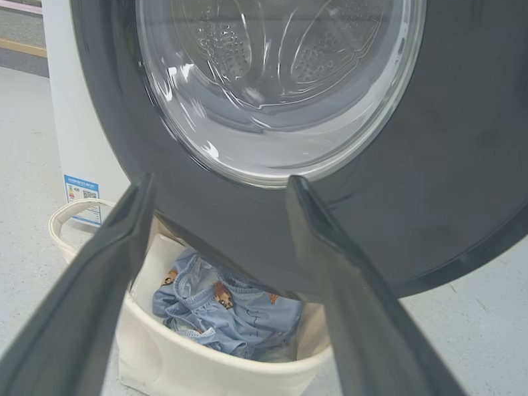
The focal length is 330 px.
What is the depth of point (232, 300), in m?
0.414
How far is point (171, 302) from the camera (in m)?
0.430
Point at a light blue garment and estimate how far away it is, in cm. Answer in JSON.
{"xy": [249, 330], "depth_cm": 39.7}
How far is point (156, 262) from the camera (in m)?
0.505
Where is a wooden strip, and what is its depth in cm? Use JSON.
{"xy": [1, 44], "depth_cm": 125.3}
